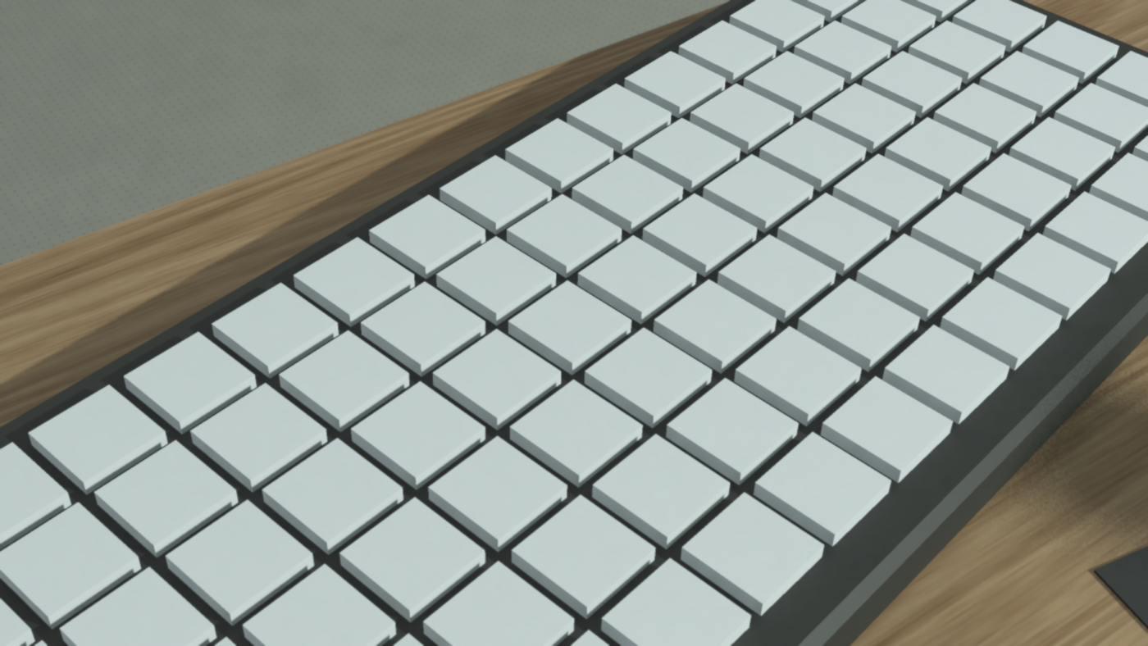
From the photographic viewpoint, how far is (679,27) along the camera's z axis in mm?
389

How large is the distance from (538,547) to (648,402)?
1.48 inches

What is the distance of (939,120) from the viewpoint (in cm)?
33.3

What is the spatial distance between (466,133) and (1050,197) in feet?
0.427

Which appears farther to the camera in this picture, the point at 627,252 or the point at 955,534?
the point at 627,252

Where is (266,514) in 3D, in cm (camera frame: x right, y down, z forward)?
(-5.0, 3.1, 24.7)

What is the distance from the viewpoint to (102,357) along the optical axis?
0.962ft

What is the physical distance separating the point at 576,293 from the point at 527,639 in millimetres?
79

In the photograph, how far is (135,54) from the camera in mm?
1651

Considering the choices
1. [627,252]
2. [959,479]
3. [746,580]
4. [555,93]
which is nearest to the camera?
[746,580]

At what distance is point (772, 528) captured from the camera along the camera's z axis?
0.799 feet

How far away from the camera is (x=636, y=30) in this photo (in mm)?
1715

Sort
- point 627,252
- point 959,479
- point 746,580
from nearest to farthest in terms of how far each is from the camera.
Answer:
point 746,580, point 959,479, point 627,252

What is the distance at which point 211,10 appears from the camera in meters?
1.723

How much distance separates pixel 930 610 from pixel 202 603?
11.8cm

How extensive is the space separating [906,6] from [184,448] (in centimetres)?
20.8

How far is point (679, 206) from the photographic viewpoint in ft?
1.003

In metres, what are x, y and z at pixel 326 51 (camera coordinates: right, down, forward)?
(-0.271, -0.298, 1.666)

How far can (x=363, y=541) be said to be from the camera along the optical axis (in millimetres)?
239

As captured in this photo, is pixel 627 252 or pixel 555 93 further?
pixel 555 93

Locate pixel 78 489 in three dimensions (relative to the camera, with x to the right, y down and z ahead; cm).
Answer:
(-8.1, 2.7, 25.0)

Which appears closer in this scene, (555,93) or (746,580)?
(746,580)

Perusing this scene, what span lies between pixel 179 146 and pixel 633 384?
1338 mm
